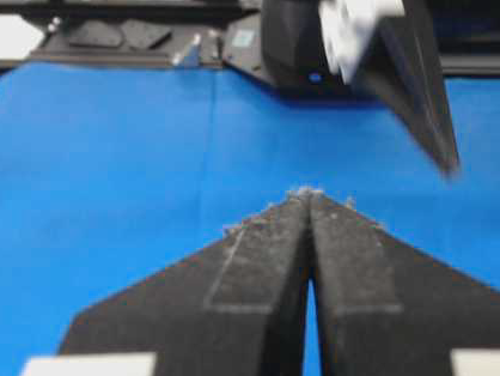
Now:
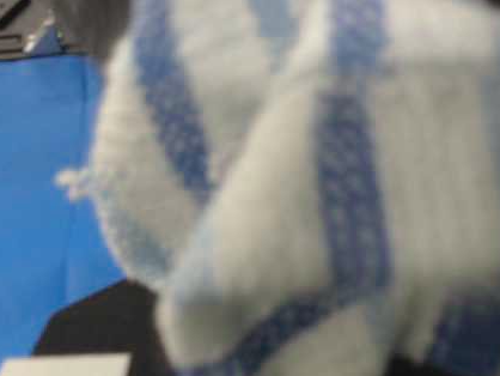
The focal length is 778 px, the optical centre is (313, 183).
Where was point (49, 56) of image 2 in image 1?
[189, 69]
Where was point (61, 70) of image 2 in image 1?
[196, 79]
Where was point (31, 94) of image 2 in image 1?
[174, 92]
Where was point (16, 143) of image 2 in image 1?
[163, 121]
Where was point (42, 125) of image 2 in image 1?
[182, 112]
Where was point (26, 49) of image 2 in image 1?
[173, 62]
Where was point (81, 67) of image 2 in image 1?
[213, 79]
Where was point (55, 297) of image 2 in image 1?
[192, 214]
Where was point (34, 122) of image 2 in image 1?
[176, 110]
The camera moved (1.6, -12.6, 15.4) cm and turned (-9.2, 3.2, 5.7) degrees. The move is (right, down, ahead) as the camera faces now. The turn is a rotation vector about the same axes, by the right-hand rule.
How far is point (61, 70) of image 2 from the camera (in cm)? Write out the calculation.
Same point in image 1: (196, 79)
Lens distortion: small
Without the rotation = (196, 79) rotated by (9.2, -3.2, -5.7) degrees = (130, -39)
Shift in y = -39 - 70 = -109 px
Pixels from centre = -39 - 183 = -222 px
Depth = (focal length · move down - pixels from centre · move ahead) / shift = (778 · (-12.6) - (-222) · 15.4) / (-109) = (-9802.8 - (-3418.8)) / (-109) = -6384 / (-109) = 58.6 cm
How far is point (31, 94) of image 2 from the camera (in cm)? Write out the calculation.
Same point in image 1: (174, 92)
Lens distortion: small
Without the rotation = (174, 92) rotated by (9.2, -3.2, -5.7) degrees = (108, -23)
Shift in y = -23 - 94 = -117 px
Pixels from centre = -23 - 183 = -206 px
Depth = (focal length · move down - pixels from centre · move ahead) / shift = (778 · (-12.6) - (-206) · 15.4) / (-117) = (-9802.8 - (-3172.4)) / (-117) = -6630.4 / (-117) = 56.7 cm
